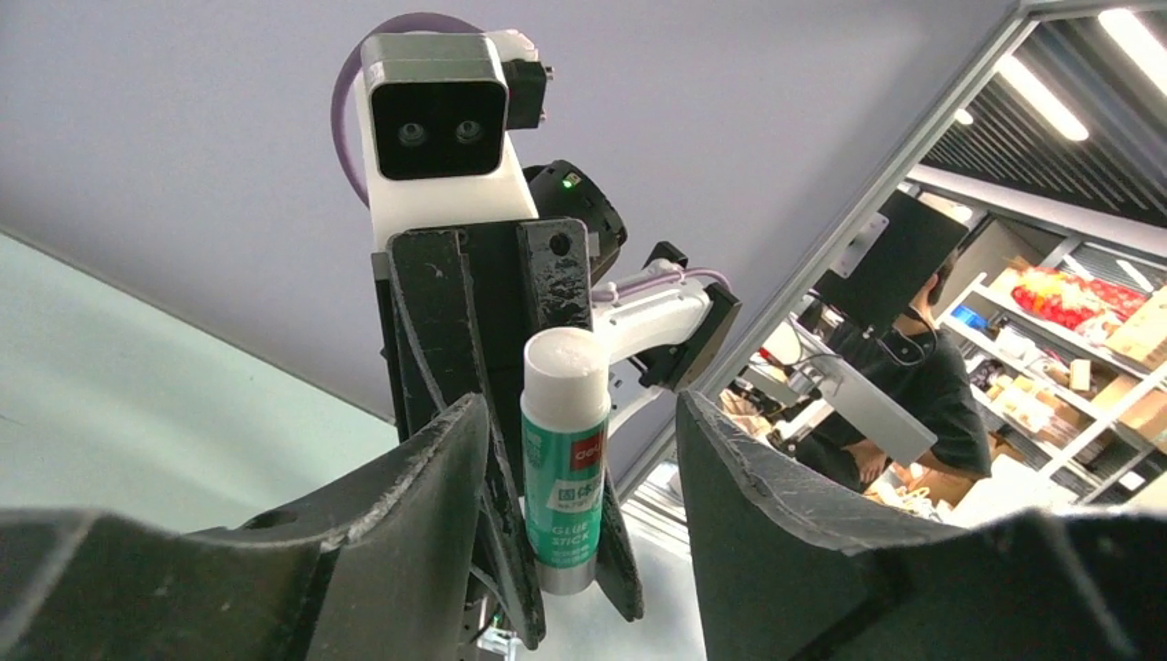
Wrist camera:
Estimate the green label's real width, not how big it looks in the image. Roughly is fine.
19 millimetres.

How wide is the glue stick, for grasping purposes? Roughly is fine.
19 millimetres.

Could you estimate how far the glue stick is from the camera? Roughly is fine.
126 millimetres.

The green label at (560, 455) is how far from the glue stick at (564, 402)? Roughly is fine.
15 millimetres.

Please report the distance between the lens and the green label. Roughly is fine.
134 millimetres.

